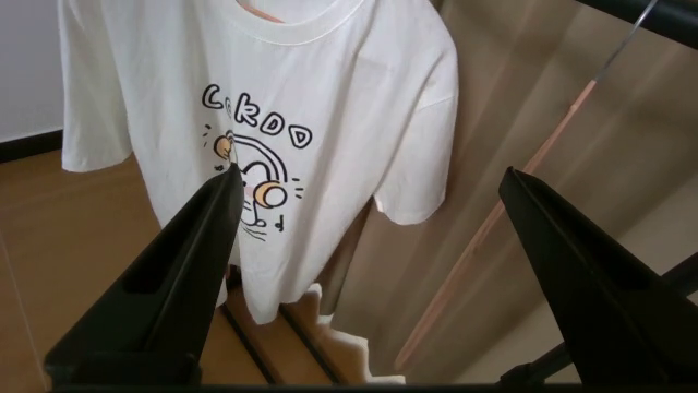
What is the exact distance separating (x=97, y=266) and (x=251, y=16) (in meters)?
1.249

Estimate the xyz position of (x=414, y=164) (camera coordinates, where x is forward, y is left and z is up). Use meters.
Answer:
(0.562, -0.108, 0.054)

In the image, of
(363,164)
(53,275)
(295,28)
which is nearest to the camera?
(295,28)

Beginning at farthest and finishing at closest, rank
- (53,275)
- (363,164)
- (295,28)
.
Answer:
(53,275), (363,164), (295,28)

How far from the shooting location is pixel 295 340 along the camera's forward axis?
119.9 centimetres

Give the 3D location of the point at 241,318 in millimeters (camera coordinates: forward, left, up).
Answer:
(1208, 367, -415)

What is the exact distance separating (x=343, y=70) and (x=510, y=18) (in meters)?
0.237

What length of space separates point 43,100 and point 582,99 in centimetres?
188.0

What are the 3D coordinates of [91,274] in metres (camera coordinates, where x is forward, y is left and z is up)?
(1.215, 0.905, -0.268)

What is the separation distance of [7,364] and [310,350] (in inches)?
34.21

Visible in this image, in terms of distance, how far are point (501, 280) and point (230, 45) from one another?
60.9cm

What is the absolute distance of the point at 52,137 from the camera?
1.524 metres

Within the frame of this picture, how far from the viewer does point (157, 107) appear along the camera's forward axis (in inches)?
17.06

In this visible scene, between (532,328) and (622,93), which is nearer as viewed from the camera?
(622,93)

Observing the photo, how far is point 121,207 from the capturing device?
144.5cm

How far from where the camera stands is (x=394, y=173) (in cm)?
57.7

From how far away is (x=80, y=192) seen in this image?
1.452 meters

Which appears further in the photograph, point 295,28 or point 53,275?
point 53,275

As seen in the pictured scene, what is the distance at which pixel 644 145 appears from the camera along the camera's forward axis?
15.86 inches

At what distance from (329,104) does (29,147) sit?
169.4 cm

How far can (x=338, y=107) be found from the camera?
1.581 feet

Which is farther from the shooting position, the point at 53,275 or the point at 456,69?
the point at 53,275

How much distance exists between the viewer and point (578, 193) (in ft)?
1.598
